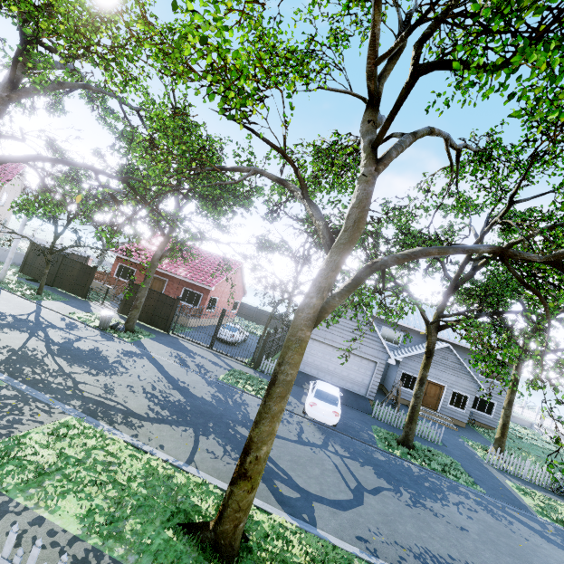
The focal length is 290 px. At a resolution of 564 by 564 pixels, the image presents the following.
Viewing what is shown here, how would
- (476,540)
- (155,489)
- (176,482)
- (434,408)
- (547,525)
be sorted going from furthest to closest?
(434,408)
(547,525)
(476,540)
(176,482)
(155,489)

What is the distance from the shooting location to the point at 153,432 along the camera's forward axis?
8.61 m

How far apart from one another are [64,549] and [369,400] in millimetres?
17705

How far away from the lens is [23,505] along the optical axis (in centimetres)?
502

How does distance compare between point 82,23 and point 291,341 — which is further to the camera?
point 82,23

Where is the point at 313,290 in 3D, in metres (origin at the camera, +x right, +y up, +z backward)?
(0.62, -0.16, -5.60)

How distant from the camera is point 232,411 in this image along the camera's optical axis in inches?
465

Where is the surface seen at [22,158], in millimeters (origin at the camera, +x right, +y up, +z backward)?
(-8498, 4020, -9541)

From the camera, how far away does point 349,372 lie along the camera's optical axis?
1967 centimetres

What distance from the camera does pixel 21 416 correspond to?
23.8ft

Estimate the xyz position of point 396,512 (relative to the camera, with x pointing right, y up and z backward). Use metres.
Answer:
(3.55, -7.11, -8.84)

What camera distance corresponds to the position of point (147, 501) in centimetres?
598

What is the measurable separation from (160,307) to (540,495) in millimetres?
23761

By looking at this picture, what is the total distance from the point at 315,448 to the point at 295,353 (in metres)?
7.64

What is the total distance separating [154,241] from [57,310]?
1456 centimetres

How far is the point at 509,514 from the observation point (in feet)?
37.2

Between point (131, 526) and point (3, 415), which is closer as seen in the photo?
point (131, 526)

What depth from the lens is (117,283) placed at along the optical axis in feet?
88.9

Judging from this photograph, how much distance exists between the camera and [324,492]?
8574mm

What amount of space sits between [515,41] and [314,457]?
12.0m

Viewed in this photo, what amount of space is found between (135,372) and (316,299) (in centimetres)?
1022

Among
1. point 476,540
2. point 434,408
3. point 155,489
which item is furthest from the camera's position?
point 434,408

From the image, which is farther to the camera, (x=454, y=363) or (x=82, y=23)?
(x=454, y=363)
